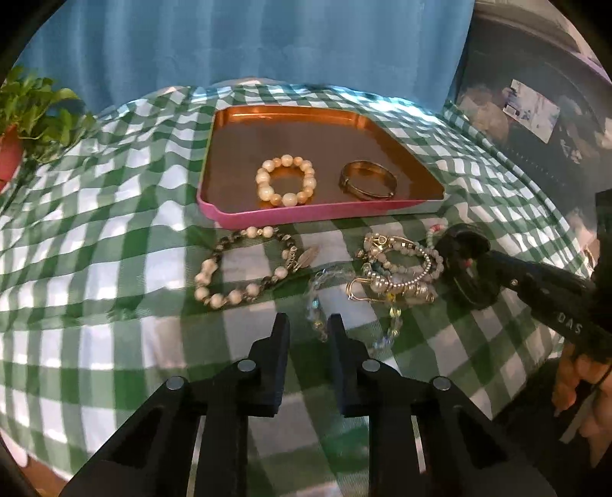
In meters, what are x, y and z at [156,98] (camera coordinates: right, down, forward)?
(-0.301, -0.321, 0.317)

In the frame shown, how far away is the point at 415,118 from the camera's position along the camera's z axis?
0.47 m

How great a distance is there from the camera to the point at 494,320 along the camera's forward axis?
0.15 meters

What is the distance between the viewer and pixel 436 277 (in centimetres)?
16.1

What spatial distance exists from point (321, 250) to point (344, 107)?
1.223 ft

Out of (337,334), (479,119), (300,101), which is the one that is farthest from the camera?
(479,119)

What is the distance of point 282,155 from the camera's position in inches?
9.87

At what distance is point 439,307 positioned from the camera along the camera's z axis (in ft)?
0.51

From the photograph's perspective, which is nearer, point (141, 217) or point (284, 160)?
point (141, 217)

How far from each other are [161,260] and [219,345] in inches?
2.96

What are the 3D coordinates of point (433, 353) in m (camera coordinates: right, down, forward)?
(0.085, 0.063, 0.132)

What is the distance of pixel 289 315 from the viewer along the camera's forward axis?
0.14 metres

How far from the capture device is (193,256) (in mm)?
149

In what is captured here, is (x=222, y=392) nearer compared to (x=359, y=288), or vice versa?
(x=222, y=392)

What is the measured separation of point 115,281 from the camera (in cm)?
12.9

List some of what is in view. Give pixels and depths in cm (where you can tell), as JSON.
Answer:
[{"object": "gold bangle", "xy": [367, 180]}, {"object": "clear crystal bracelet", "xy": [319, 302]}, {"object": "green-and-white checked cloth", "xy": [96, 249]}, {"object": "blue curtain", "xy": [268, 46]}, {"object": "copper tray", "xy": [245, 119], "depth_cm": 31.2}, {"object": "pearl bracelet", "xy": [286, 181]}]

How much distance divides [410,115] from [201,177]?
22.20 inches

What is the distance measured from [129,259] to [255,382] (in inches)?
5.50
